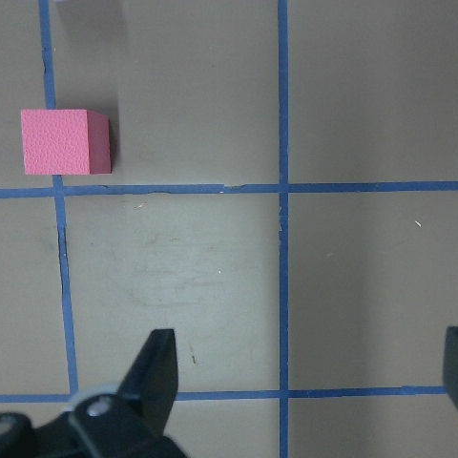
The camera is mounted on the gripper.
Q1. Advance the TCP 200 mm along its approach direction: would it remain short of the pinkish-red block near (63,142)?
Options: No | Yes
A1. Yes

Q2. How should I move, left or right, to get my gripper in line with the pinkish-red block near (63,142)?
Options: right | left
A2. left

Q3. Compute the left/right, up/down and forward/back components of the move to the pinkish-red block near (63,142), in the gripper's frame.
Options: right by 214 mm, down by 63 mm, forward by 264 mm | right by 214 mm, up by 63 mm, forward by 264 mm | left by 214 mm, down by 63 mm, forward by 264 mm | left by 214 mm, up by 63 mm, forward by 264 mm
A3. left by 214 mm, up by 63 mm, forward by 264 mm

